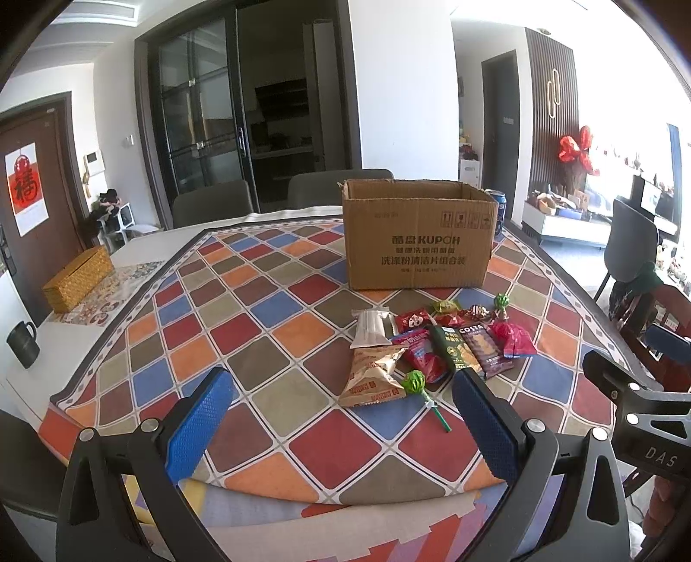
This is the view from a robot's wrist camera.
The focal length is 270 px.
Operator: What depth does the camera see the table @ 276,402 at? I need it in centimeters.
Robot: 26.5 cm
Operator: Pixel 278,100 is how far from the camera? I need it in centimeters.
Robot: 274.9 cm
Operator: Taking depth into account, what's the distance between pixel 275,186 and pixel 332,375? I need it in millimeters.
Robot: 3477 mm
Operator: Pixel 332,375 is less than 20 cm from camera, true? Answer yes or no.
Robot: No
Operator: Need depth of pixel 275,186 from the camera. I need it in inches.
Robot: 129.2 in
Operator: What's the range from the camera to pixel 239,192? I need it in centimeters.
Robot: 91.6 cm
